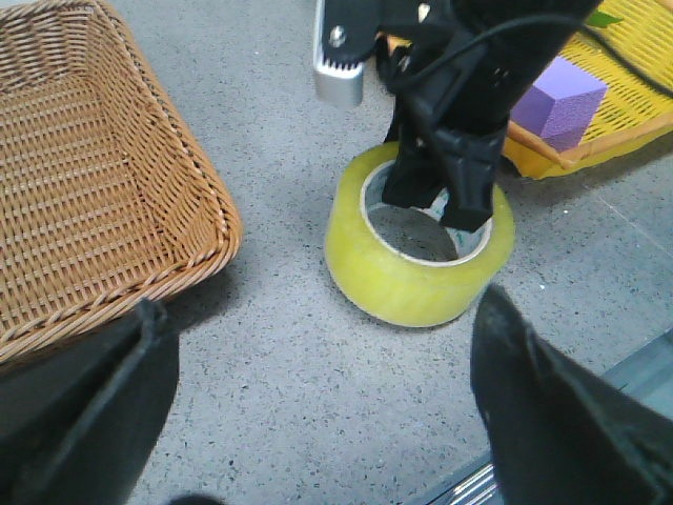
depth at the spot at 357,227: 0.305 m
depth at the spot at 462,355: 0.323 m
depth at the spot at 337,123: 0.476 m
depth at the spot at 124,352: 0.086 m
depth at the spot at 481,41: 0.233 m
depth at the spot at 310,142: 0.456 m
